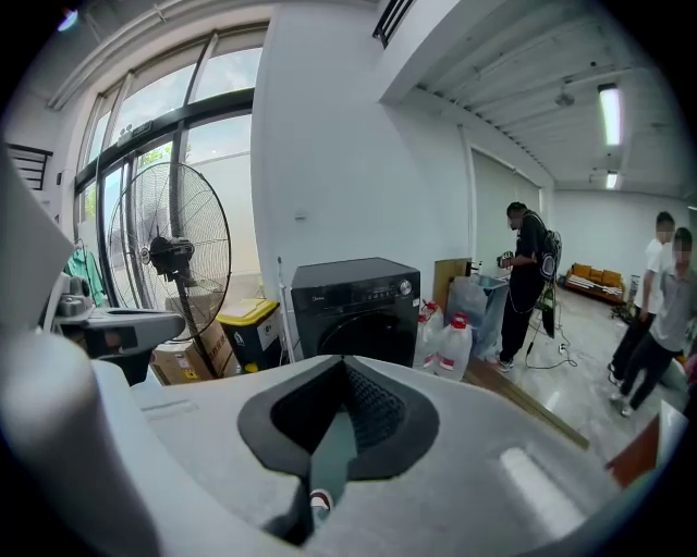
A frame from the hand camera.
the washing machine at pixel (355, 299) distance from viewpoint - 664 mm.
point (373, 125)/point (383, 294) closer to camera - Point (383, 294).
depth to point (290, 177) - 1133 mm.
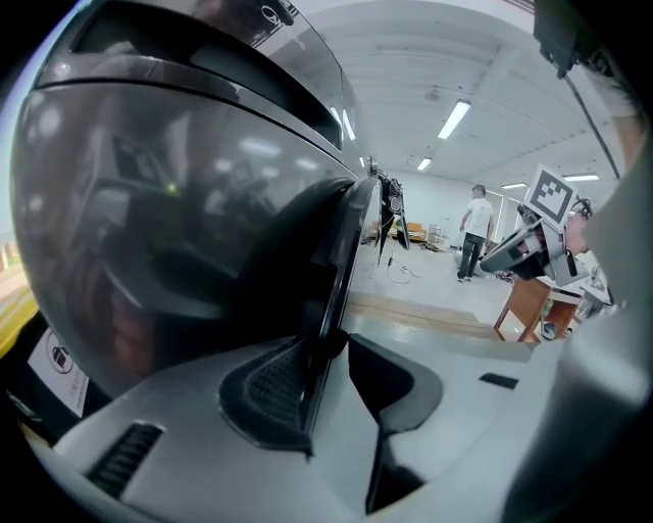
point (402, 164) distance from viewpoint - 4551 mm.
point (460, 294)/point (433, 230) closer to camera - Point (460, 294).
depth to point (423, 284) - 2063 mm.
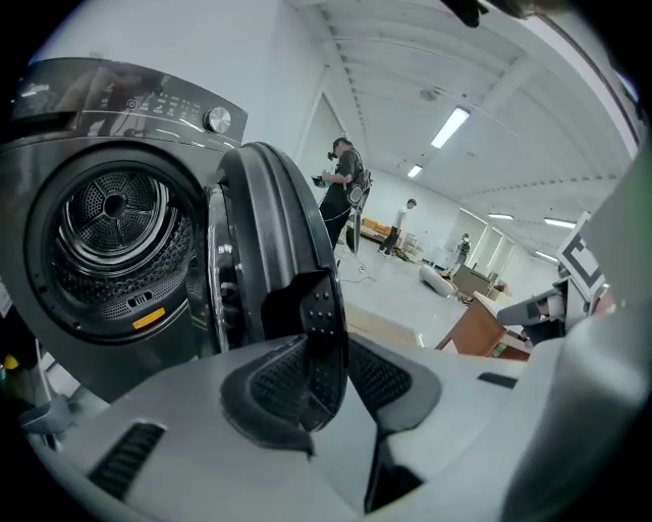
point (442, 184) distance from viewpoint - 3929 mm.
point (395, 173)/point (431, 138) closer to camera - Point (431, 138).
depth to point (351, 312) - 1282 mm.
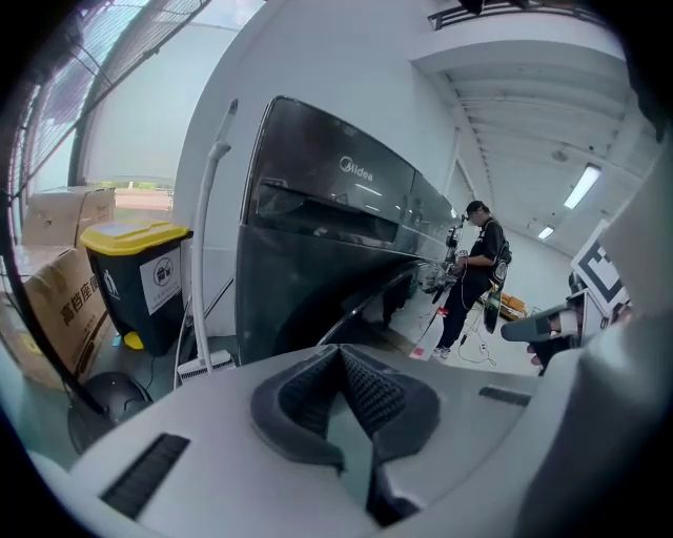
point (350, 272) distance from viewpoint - 213 mm.
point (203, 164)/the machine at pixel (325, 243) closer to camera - The machine at pixel (325, 243).
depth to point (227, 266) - 600 mm.
